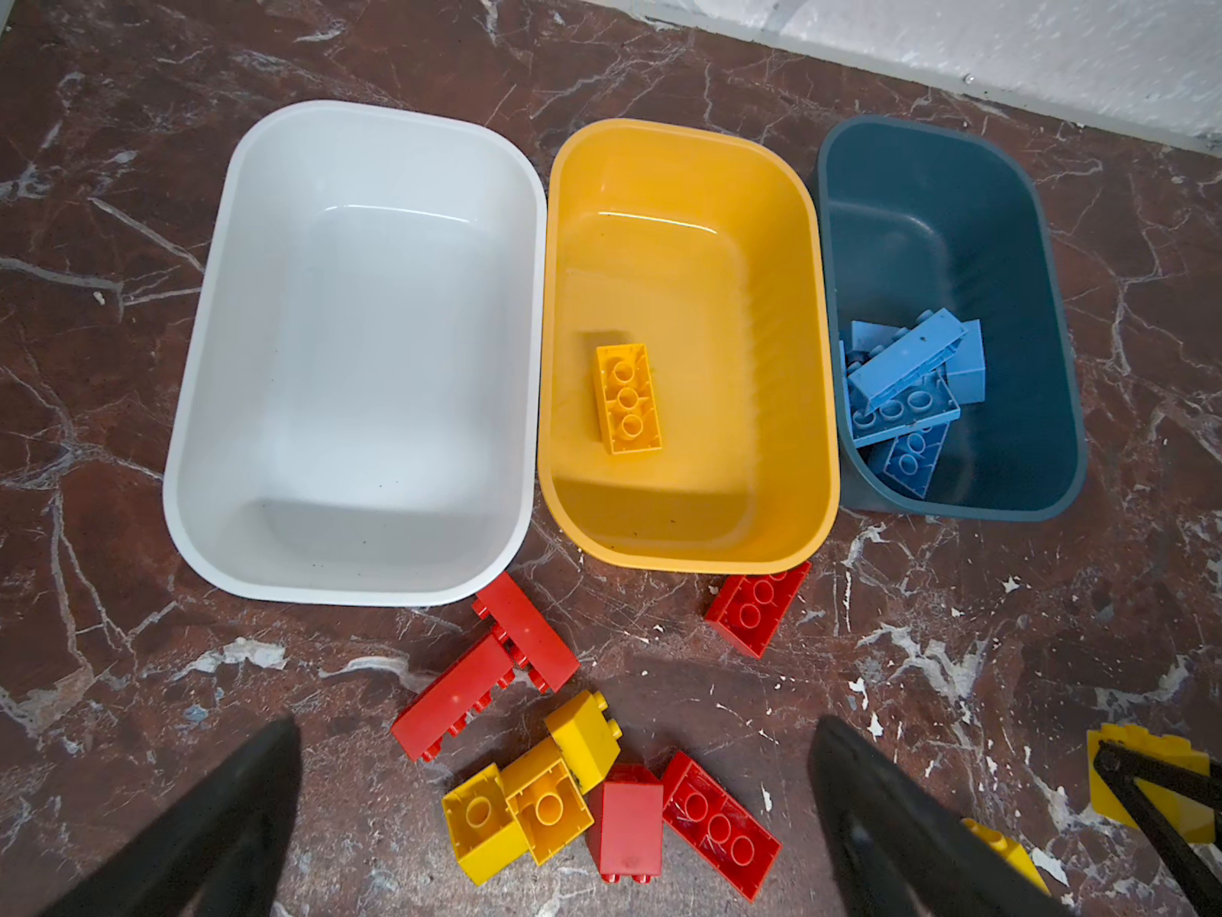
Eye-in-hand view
The horizontal direction the white tub at (350, 475) must move in the image to reach the yellow lego at (584, 733) is right.
The white tub at (350, 475) is the target; the vertical direction the yellow brick at (488, 838) needs to travel in the image is up.
Toward the yellow lego at (584, 733), the white tub at (350, 475) must move in the image in this vertical direction: down.
